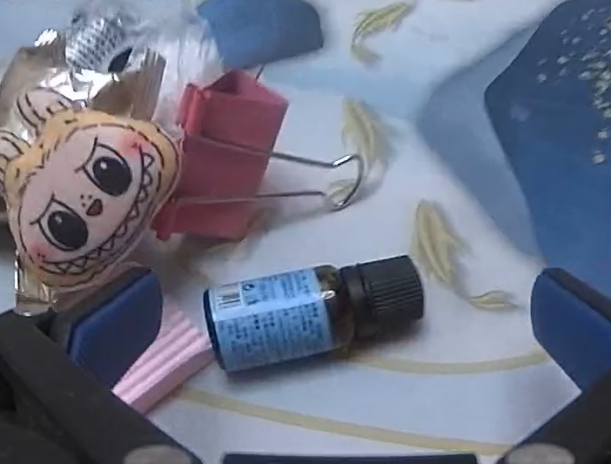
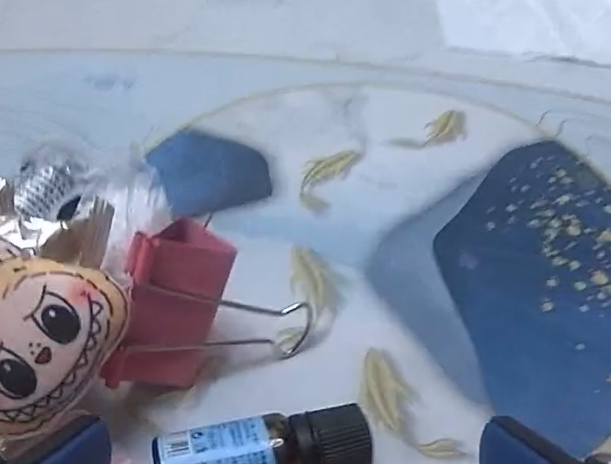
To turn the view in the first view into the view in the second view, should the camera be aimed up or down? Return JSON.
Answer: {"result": "up"}
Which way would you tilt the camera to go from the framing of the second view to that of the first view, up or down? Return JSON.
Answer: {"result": "down"}
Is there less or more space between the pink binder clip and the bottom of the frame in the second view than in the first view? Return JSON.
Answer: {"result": "less"}
